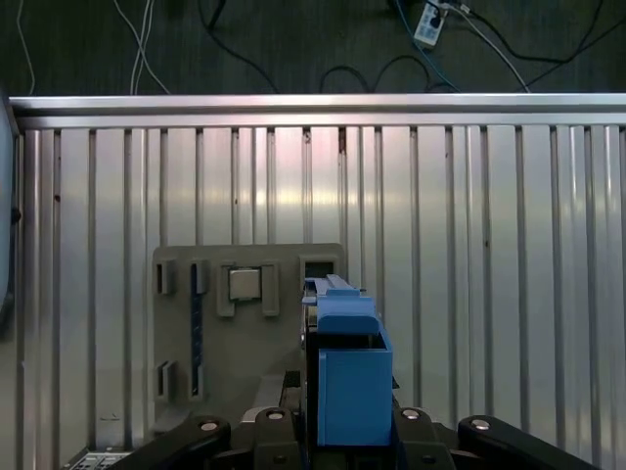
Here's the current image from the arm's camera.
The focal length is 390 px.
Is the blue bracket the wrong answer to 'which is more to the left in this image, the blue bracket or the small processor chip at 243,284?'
Yes

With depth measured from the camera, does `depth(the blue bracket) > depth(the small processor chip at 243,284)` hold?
No

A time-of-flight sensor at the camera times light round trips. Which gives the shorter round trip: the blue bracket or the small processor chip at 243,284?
The blue bracket

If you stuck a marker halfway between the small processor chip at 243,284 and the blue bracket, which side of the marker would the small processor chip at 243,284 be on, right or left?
Left

